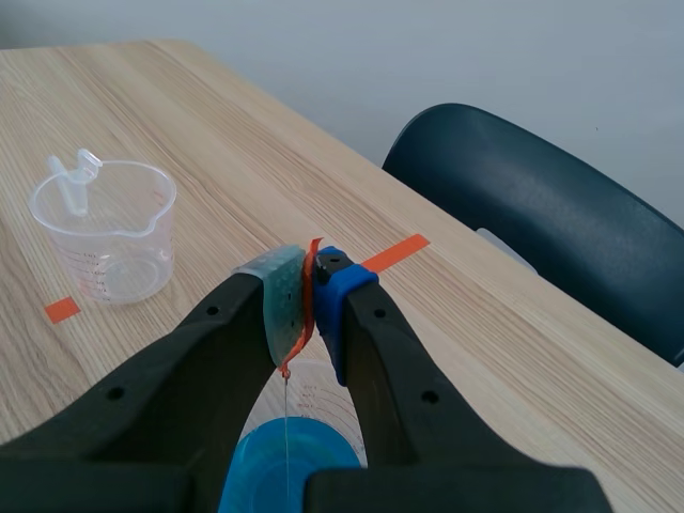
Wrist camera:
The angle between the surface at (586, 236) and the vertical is 26°.
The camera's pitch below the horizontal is 42°.
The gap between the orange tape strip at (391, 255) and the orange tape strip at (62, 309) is 243 millimetres.
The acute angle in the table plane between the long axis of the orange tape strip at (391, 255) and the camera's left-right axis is 41°.
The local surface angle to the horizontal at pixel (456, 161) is 61°.
